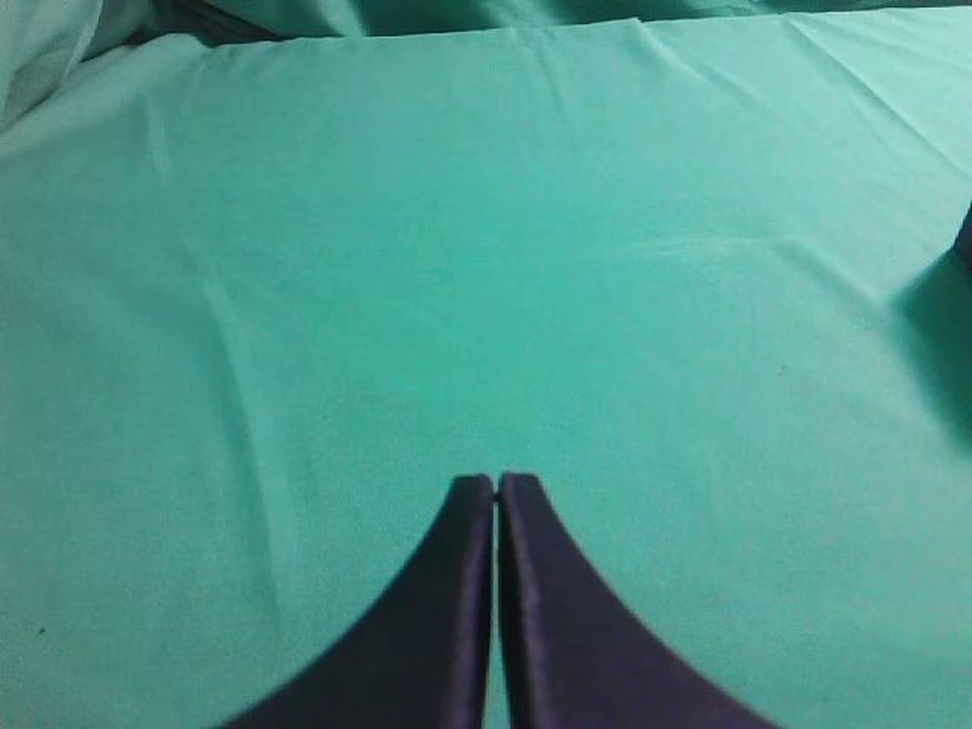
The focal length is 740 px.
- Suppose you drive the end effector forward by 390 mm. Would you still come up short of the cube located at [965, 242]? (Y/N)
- N
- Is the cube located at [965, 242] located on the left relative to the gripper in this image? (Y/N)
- N
